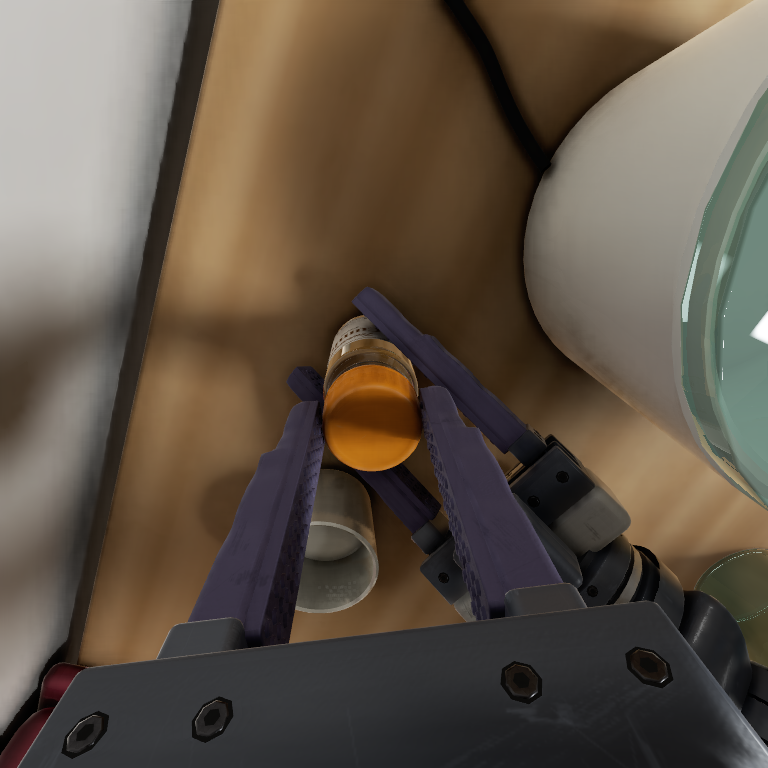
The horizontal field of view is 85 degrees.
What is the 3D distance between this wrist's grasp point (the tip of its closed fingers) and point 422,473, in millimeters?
135

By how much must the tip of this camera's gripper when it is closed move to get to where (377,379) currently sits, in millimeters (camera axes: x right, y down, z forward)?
(3, -13, -16)

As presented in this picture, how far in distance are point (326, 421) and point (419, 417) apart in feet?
0.113

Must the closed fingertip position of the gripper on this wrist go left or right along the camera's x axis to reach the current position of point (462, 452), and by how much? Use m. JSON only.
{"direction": "right", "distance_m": 0.027}

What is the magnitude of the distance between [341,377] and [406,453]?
0.128 ft

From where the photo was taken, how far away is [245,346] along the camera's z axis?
25.1cm

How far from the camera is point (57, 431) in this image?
0.751ft

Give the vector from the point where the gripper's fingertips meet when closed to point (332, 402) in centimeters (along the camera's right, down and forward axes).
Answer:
(-1.4, -0.5, -1.6)

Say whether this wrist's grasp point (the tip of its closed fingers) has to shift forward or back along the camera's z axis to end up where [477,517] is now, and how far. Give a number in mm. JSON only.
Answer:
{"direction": "back", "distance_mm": 77}

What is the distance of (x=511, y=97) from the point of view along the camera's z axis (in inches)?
7.94

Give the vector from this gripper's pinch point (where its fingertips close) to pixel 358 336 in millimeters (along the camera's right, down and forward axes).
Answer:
(-7, -34, 31)

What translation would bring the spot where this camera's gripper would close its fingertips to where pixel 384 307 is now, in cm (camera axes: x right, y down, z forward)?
(0.5, -4.7, 2.7)

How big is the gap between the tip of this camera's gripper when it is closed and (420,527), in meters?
0.064

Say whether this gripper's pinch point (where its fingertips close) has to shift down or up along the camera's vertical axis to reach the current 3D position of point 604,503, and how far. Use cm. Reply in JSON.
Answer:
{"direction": "down", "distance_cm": 3.4}

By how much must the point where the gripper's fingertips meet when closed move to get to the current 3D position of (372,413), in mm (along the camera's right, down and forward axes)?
(1, -1, -14)

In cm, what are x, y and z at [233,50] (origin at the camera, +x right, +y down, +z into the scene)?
(-7.1, -15.8, 19.8)

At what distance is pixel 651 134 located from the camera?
0.433ft

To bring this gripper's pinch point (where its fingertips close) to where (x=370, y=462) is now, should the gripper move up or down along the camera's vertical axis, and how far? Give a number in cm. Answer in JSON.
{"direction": "down", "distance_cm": 1.9}

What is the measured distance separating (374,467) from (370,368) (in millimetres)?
38

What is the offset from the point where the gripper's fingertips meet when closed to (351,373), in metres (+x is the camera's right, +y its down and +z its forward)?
(-0.008, -0.016, -0.006)
